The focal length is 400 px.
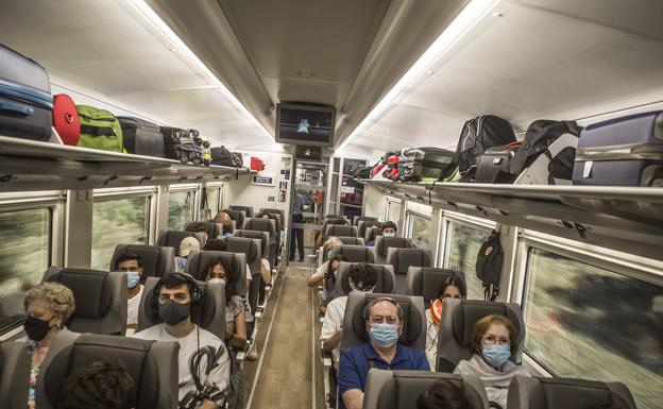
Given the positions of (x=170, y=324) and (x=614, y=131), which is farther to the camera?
(x=170, y=324)

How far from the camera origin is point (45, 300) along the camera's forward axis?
101 inches

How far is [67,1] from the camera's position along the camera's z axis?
6.92 feet

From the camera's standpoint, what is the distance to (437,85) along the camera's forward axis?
327cm

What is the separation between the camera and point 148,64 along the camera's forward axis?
327 centimetres

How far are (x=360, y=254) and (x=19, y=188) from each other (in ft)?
11.3

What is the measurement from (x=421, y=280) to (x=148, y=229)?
434cm

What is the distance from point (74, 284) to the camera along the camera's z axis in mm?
2953

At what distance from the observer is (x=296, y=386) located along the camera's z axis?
14.0 ft

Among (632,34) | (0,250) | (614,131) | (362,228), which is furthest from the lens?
(362,228)

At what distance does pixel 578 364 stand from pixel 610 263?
38.0 inches

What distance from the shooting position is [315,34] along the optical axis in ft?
8.76

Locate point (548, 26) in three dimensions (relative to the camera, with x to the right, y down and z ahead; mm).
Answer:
(1046, -859, 1909)

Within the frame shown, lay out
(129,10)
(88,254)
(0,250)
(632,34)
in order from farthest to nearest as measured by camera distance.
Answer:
(88,254)
(0,250)
(129,10)
(632,34)

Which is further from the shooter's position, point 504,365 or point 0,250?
point 0,250

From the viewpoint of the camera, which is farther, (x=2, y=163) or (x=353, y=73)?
(x=353, y=73)

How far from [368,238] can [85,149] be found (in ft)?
17.9

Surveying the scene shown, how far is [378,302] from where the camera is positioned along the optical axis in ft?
8.93

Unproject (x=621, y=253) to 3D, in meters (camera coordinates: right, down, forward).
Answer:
(1.89, 0.32, 2.59)

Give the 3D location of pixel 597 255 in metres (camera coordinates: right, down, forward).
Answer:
(1.89, 0.36, 2.82)

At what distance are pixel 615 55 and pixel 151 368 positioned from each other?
269 centimetres

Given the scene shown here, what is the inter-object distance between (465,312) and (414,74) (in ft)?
5.91

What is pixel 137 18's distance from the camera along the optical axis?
7.77ft
